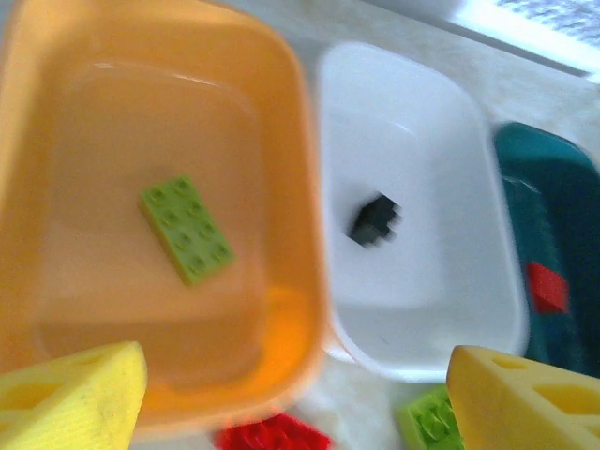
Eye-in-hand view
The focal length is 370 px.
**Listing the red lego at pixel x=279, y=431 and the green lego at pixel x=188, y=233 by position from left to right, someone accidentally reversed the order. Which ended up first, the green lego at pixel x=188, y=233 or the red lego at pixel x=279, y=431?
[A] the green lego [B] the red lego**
[B] the red lego

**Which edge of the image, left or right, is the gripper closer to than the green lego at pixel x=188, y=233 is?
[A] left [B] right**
[B] right

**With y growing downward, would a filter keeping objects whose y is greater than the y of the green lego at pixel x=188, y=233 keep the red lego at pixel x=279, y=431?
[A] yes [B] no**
[A] yes

